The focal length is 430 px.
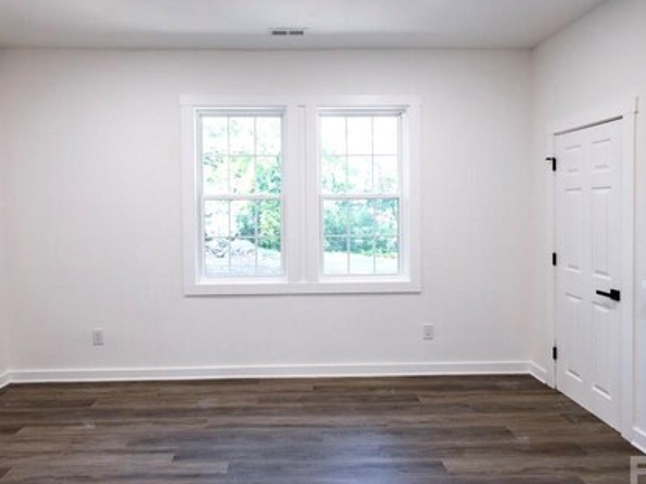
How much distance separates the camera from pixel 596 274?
9.67 feet

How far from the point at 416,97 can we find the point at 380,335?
1977 mm

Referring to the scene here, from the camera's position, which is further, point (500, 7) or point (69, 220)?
point (69, 220)

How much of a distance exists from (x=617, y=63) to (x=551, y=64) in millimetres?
684

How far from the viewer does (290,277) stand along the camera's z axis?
140 inches

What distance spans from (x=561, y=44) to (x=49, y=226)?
4145 millimetres

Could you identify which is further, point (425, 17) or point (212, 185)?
point (212, 185)

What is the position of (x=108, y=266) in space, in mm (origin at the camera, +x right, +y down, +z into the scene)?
(-1740, 195, 3357)

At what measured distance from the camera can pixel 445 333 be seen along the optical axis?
12.1ft

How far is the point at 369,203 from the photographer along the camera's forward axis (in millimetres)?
3661

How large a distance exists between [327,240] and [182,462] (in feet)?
6.36

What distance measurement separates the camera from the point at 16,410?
2.93m

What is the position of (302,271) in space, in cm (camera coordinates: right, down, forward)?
(-18, 23, 355)

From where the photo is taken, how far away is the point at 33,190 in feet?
10.7

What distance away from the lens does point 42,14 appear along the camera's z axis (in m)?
2.59

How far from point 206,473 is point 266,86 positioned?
2.72m

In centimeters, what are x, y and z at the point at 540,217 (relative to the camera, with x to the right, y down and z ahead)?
(171, -21, 353)

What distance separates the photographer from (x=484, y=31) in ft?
10.3

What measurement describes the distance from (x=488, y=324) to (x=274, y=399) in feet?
6.07

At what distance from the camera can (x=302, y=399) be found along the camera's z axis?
318cm

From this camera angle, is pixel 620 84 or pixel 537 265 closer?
pixel 620 84
